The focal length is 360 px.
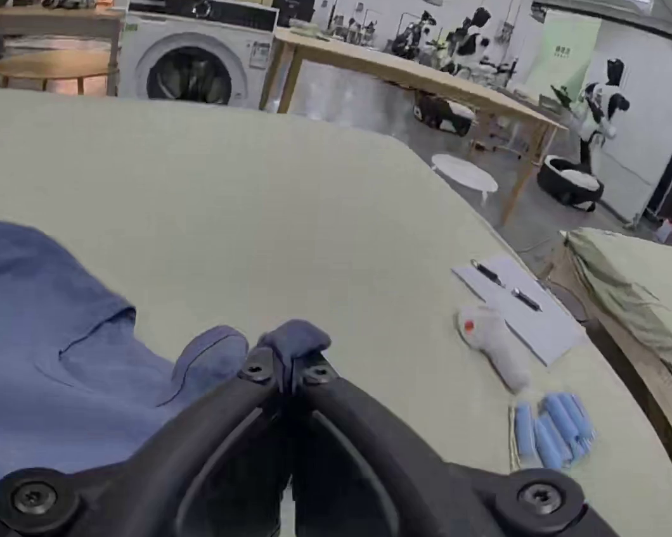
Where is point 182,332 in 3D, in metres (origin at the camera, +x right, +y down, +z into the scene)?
(-0.146, 0.066, 0.328)

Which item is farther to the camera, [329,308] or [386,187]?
[386,187]

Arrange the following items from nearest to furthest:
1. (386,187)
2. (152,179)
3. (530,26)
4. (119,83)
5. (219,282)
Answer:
(219,282), (152,179), (386,187), (119,83), (530,26)

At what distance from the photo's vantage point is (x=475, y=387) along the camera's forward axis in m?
0.385

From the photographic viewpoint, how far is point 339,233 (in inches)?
21.35

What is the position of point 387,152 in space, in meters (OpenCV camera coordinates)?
(0.141, -0.300, 0.910)

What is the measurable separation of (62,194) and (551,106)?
4.819m

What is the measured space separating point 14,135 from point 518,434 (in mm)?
895

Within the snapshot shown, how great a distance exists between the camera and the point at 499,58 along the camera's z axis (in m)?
5.300

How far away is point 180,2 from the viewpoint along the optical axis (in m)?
0.962

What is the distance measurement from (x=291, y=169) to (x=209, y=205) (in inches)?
8.66

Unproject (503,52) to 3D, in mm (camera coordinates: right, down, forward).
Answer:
(3144, -3643, 5233)

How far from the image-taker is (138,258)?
1.224 ft

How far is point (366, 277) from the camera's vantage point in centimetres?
47.9

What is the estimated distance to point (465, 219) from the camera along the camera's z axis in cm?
71.8

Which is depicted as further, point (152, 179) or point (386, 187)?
point (386, 187)

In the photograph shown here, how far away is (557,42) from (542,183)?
88.74 inches

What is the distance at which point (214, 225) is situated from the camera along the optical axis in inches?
18.28

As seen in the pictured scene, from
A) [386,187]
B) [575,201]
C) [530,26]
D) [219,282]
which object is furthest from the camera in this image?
[530,26]

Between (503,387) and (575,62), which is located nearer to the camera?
(503,387)

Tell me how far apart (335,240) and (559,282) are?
1256 mm

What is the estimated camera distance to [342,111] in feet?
12.557

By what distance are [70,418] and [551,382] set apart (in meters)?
0.509
